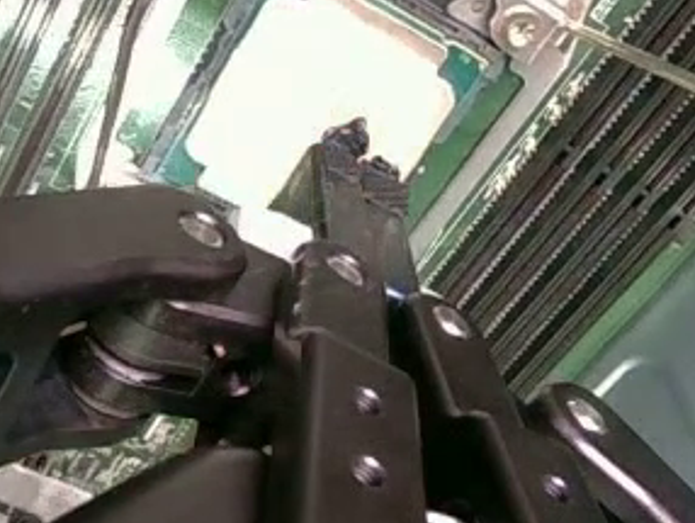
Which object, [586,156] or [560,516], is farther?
[586,156]

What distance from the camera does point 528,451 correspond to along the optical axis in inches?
4.02

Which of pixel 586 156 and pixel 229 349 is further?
pixel 586 156

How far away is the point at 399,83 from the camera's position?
0.608 ft

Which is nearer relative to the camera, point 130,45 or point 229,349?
point 229,349

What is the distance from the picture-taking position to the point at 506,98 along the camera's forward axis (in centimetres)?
19.6

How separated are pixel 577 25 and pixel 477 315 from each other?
0.232 ft

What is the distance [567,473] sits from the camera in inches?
4.03

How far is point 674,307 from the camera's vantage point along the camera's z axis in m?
0.220

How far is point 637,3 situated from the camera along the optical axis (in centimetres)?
18.8

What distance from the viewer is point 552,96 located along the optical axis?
0.196 m

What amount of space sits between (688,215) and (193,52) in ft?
0.359

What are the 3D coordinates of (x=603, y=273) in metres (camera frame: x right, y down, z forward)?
(0.056, 0.003, 0.218)

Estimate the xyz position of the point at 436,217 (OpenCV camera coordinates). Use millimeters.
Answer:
(19, -9, 209)

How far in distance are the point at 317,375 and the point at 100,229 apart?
2.8cm

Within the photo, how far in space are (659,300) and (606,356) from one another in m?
0.018

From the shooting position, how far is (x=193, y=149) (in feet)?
0.622

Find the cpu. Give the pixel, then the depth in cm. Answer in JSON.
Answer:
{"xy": [336, 66], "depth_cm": 18.3}
